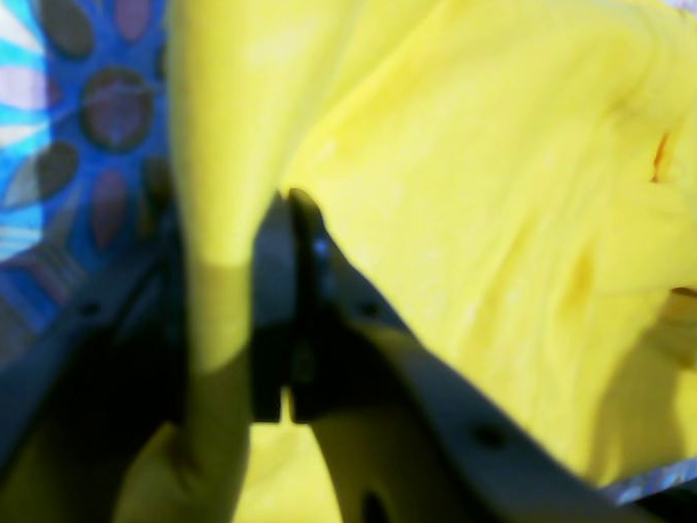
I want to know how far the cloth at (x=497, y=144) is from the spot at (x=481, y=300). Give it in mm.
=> 52 mm
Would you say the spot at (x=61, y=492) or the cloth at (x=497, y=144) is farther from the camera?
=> the cloth at (x=497, y=144)
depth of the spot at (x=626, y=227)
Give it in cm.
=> 25.6 cm
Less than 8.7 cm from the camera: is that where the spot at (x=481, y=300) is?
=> no
